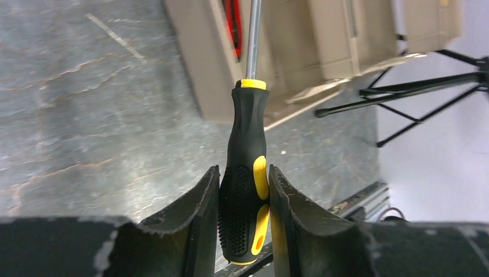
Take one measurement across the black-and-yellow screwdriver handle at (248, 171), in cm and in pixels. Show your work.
Real size ≈ 2.1 cm
Edges: (225, 171), (266, 172)
Size in the image = √((266 - 225)² + (172 - 171)²) = 41 px
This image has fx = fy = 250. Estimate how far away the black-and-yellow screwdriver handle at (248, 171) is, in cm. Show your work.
Depth = focal length · real size / size in the image = 250 · 2.1 / 41 = 12.8 cm
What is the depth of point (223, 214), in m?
0.125
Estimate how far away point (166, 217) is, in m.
0.075
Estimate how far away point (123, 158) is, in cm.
27.3
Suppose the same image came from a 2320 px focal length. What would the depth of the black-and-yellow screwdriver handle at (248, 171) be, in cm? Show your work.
Depth = focal length · real size / size in the image = 2320 · 2.1 / 41 = 118.8 cm
